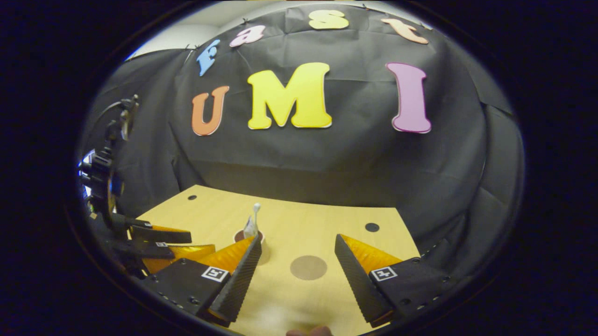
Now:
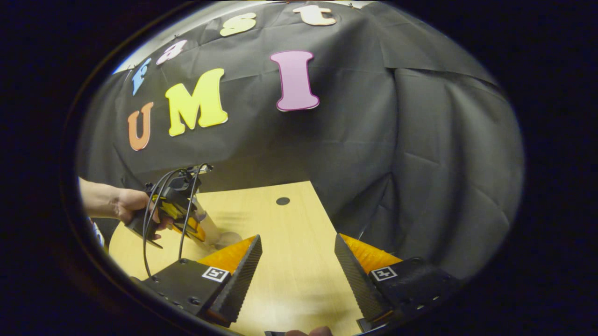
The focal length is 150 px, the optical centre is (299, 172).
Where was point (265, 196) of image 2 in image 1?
[352, 218]
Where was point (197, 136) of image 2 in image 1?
[286, 135]
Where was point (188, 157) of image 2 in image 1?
[268, 158]
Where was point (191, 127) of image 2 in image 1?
[281, 123]
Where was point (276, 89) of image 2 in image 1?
[393, 103]
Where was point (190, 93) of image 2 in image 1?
[284, 84]
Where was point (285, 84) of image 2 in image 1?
[403, 100]
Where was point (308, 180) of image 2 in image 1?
[393, 207]
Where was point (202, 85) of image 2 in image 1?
[301, 78]
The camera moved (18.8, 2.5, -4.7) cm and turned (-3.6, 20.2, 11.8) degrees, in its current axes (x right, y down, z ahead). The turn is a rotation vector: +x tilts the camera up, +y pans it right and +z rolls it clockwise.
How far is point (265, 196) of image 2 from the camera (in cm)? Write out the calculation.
Same point in image 1: (352, 218)
Lens distortion: too large to triangulate
Estimated depth ≈ 58.3 cm
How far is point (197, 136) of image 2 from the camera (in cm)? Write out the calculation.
Same point in image 1: (286, 135)
Lens distortion: too large to triangulate
Estimated depth ≈ 53.6 cm
